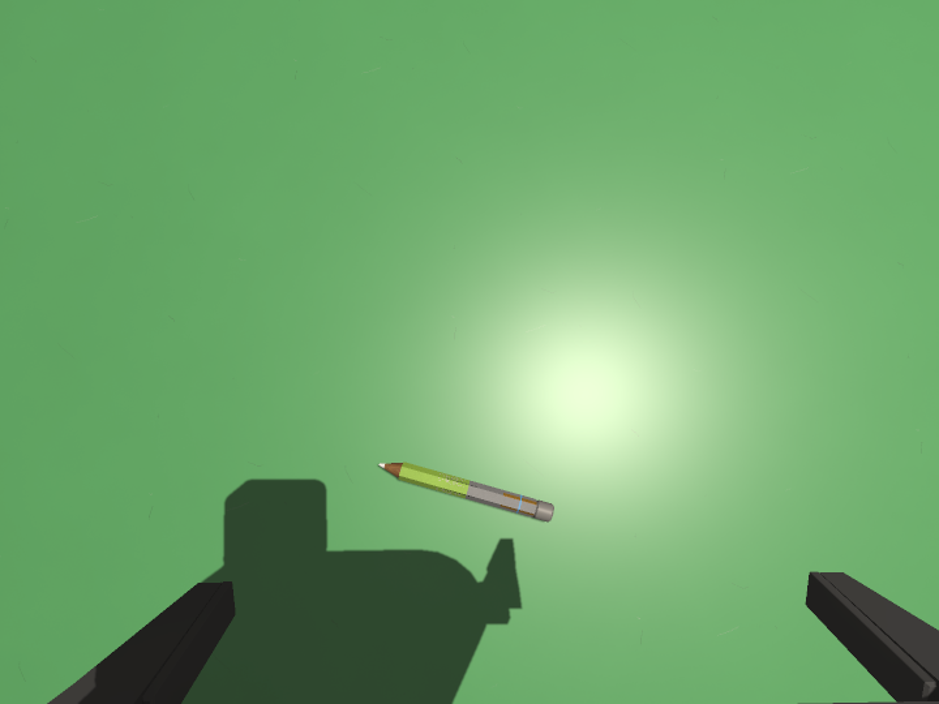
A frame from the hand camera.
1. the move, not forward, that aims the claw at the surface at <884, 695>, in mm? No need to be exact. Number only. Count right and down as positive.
192, 151
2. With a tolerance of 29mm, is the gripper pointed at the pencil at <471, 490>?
no
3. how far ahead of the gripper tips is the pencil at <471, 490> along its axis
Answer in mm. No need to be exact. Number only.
161
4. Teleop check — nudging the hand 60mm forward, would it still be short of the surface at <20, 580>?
yes
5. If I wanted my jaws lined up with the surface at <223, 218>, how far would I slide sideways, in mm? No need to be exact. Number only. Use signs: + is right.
-141
